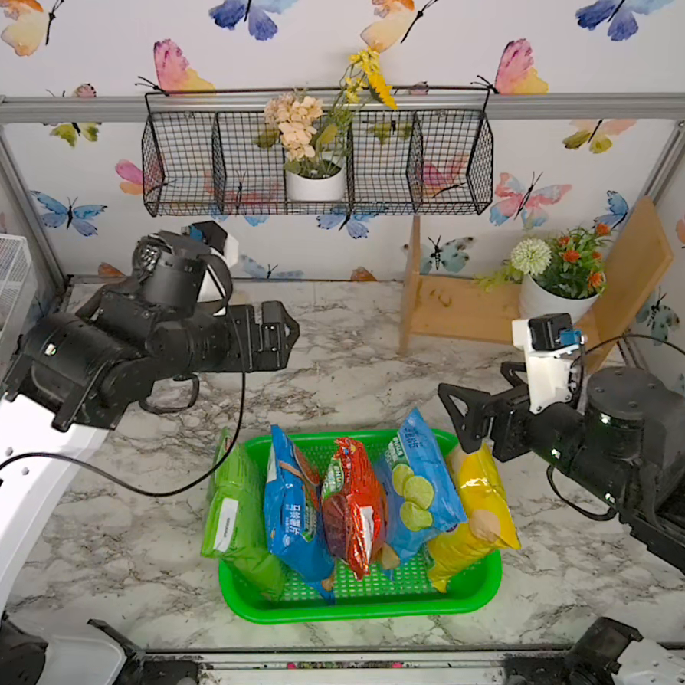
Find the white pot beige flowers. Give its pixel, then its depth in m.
(315, 164), 0.914 m
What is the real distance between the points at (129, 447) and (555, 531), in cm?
69.9
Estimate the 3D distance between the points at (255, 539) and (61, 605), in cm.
33.1
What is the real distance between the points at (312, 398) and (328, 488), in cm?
31.3
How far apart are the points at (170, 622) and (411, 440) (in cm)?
42.6
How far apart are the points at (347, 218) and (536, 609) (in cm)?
74.4
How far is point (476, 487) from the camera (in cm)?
73.7
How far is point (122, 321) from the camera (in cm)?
44.9
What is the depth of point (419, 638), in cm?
80.0
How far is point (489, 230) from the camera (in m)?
1.15
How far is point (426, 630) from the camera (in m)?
0.81
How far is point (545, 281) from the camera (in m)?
0.99
